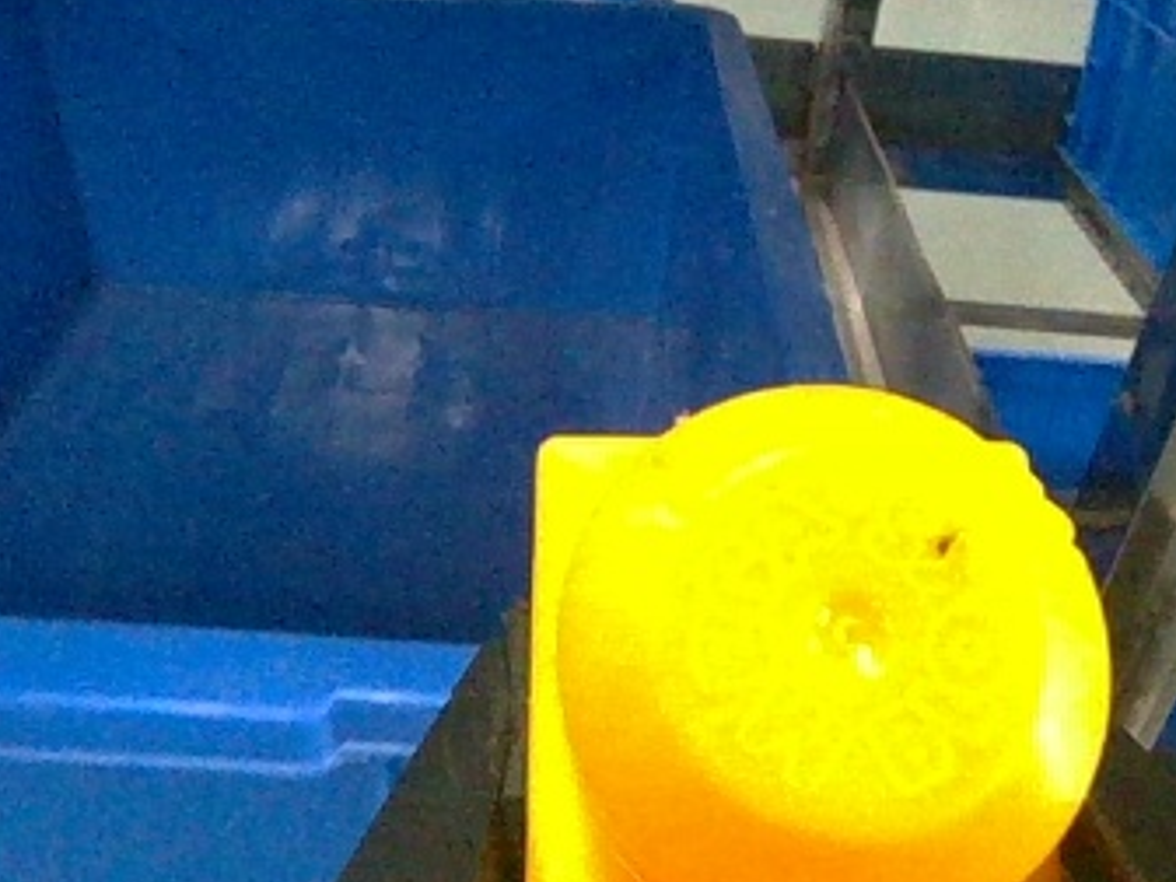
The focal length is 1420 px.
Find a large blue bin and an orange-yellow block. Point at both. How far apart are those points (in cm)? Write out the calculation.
Large blue bin: at (5, 470), depth: about 60.5 cm
Orange-yellow block: at (820, 680), depth: about 6.6 cm
Offset in the image plane: about 27.4 cm
Depth offset = 60.5 - 6.6 = 53.9 cm
Distance = sqrt(offset in the image plane^2 + depth offset^2) = sqrt(27.4^2 + 53.9^2) = 60.5 cm
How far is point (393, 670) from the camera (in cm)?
26.5
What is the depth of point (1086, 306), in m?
1.152
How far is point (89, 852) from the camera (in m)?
0.287
